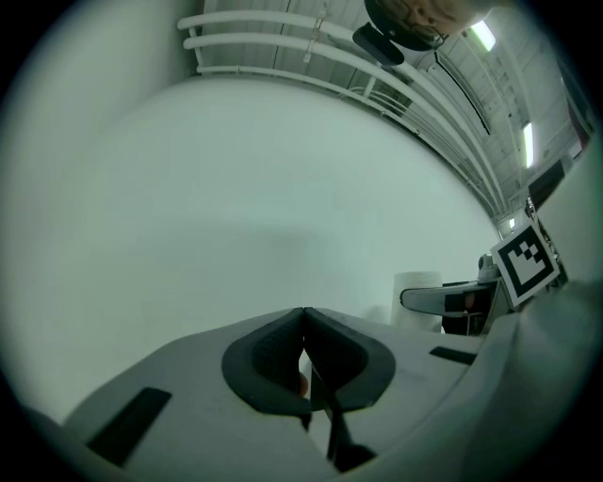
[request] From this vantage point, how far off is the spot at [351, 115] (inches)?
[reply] 29.0
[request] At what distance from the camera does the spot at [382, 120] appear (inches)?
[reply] 36.9
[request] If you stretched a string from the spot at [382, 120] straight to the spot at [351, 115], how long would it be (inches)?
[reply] 19.2
